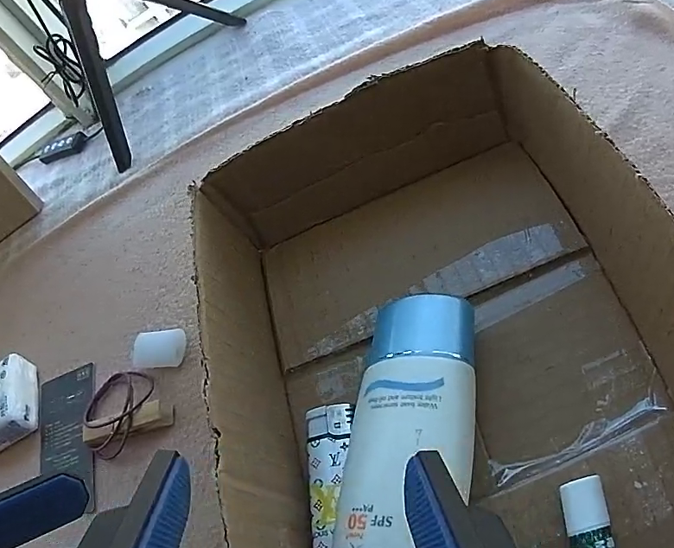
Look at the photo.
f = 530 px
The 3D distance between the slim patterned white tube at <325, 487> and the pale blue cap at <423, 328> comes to 73 mm.
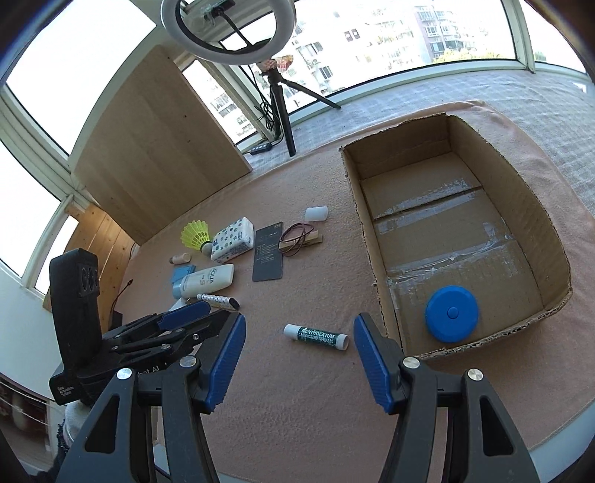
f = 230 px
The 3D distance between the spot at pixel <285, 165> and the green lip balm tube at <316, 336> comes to 342 mm.
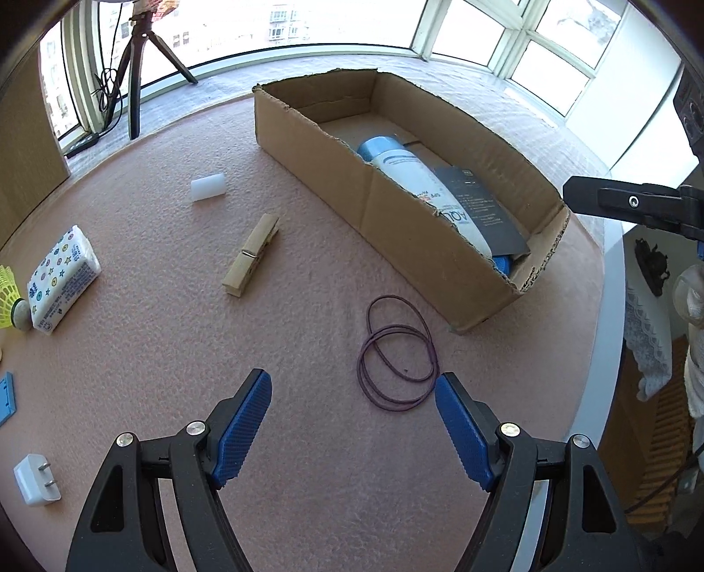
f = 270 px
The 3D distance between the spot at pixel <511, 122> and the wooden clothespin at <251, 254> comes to 646 mm.
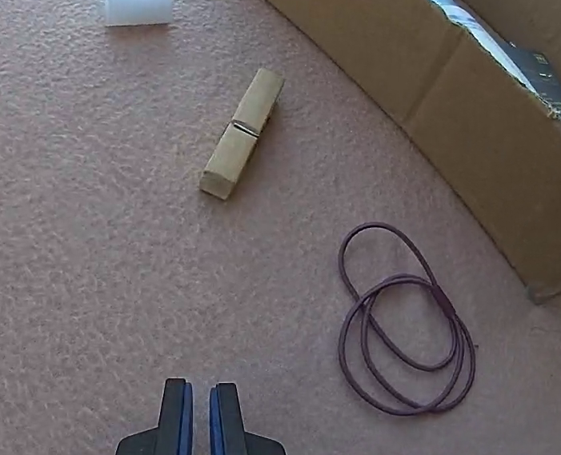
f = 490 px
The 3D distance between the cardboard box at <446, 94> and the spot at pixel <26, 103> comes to 162 mm.
